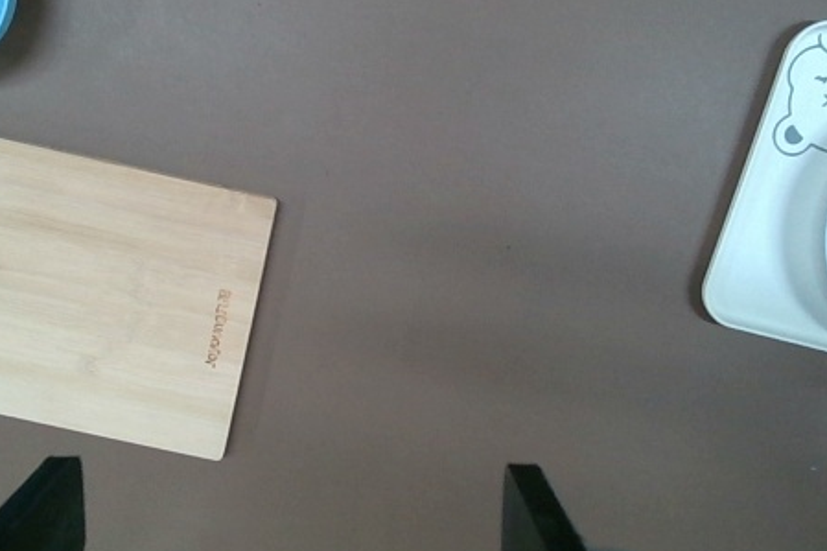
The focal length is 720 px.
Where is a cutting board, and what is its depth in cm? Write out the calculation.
Location: (105, 279)
Edges: (24, 419), (81, 156)
Apparent size = √((81 − 24)² + (419 − 156)²) = 269 px
True size ≈ 23.7 cm
Depth = focal length × true size ÷ apparent size = 720 × 23.7 ÷ 269 = 63.4 cm
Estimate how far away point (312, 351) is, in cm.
62.4
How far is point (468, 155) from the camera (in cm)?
59.8
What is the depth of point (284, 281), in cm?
61.3
